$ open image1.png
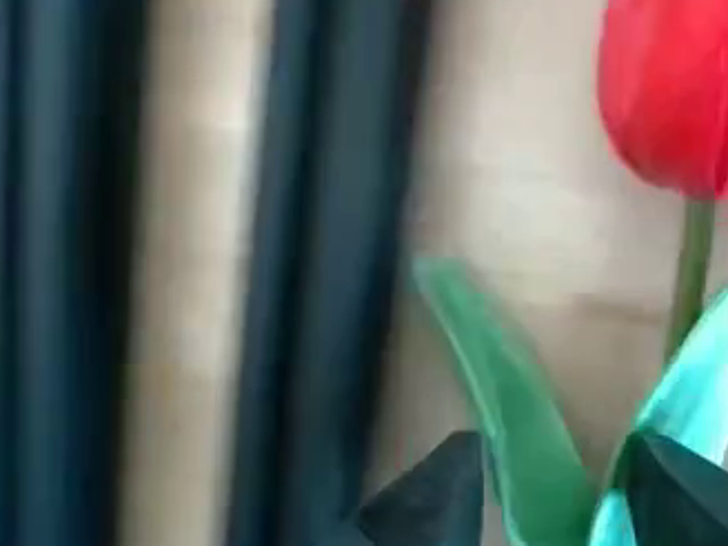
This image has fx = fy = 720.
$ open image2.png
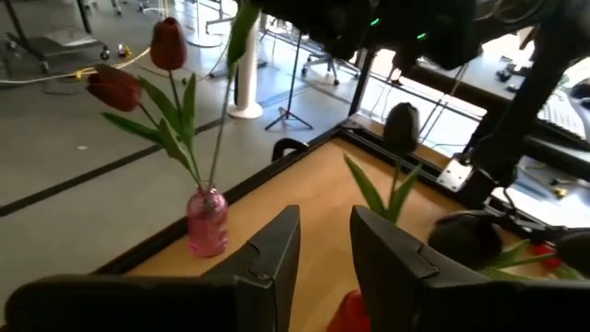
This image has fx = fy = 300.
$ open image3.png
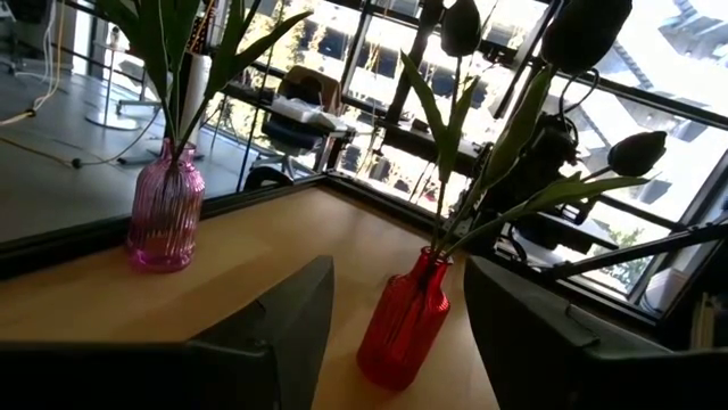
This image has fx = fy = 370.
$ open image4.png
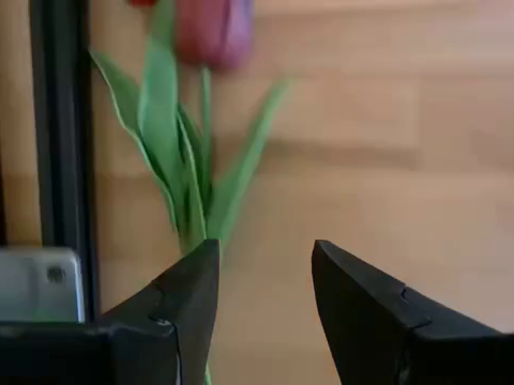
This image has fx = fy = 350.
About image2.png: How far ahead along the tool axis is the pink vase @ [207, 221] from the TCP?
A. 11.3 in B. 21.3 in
A.

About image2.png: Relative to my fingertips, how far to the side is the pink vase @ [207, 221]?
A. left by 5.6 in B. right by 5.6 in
A.

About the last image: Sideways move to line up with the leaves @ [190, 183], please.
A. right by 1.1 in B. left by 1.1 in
B.

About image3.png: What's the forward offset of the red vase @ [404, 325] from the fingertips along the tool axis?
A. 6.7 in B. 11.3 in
A.

